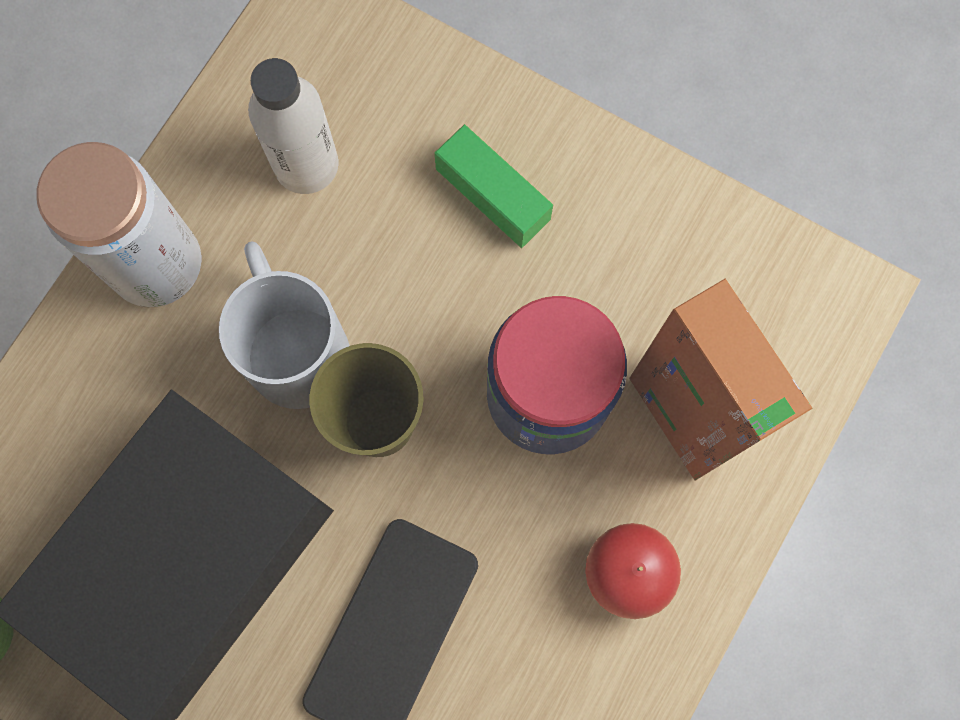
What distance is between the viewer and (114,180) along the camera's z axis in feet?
2.31

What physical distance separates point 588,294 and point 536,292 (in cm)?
3.8

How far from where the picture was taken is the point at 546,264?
850 mm

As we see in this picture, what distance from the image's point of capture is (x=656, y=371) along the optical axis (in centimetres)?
74.9

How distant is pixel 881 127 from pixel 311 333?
132.2cm

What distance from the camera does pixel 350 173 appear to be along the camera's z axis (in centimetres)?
86.5

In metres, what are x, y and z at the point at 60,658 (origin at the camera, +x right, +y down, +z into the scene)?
(-0.258, 0.183, 0.707)

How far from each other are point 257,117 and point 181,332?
17.6 cm

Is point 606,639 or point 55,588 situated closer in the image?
point 55,588

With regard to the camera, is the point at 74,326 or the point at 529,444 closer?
the point at 529,444

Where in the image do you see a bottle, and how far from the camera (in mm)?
(292, 127), 758 mm

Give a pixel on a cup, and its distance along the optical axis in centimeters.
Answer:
(366, 400), 82.3 centimeters

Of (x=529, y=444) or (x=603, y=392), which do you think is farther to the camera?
(x=529, y=444)

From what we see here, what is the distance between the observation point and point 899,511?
5.638 ft

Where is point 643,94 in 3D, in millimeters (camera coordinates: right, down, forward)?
(265, -430, 1863)

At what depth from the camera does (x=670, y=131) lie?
6.066ft

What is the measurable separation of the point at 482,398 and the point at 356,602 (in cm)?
16.8

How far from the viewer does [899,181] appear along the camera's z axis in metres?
1.83

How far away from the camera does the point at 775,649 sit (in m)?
1.68
